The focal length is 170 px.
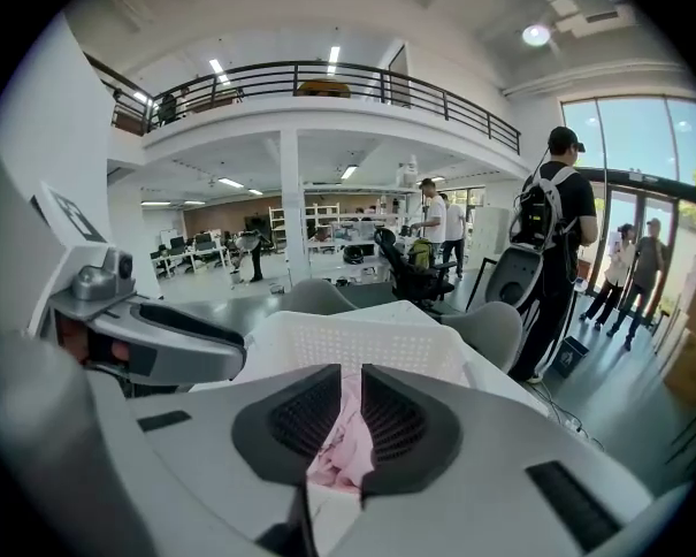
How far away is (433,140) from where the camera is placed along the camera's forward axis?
7.535ft

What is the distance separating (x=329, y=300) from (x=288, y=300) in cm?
24.0

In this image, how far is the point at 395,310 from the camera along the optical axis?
2.519ft

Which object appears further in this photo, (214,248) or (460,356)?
(214,248)

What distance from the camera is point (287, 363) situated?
0.358 m

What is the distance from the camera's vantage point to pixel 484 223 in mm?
4008

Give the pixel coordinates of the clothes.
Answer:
(345, 452)

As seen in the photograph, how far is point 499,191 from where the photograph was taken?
12.080 feet

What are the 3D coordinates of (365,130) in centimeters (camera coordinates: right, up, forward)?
(24.4, 218.4, 210.1)

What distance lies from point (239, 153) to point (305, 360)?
4360 mm

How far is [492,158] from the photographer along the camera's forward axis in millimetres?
2537

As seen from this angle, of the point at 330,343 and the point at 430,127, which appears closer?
the point at 330,343

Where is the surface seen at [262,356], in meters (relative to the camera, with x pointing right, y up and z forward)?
(-0.162, -0.147, 0.296)

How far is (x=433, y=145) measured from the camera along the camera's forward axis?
2.367 m

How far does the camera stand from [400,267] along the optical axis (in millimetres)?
1622

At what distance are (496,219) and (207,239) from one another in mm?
8459

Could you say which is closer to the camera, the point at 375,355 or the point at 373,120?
the point at 375,355

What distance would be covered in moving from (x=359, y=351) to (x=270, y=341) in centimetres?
18.1
